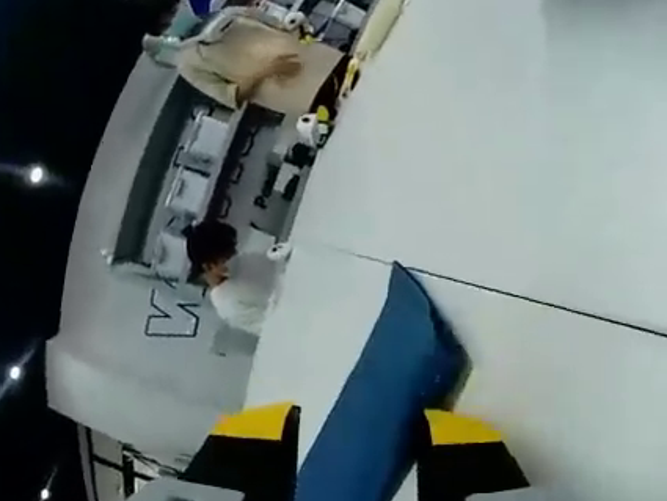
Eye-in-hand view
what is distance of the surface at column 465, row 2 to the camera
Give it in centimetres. Looks like 20.6 cm.
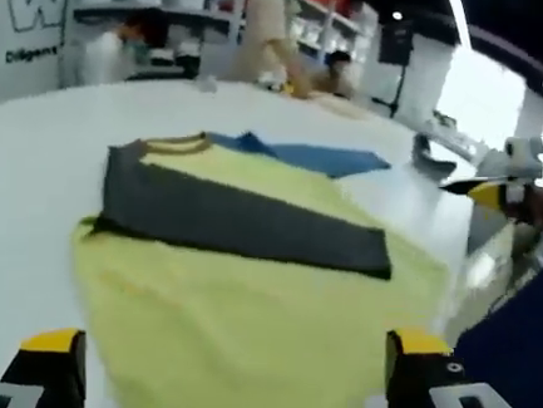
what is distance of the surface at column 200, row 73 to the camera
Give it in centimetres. Looks like 207.3 cm.
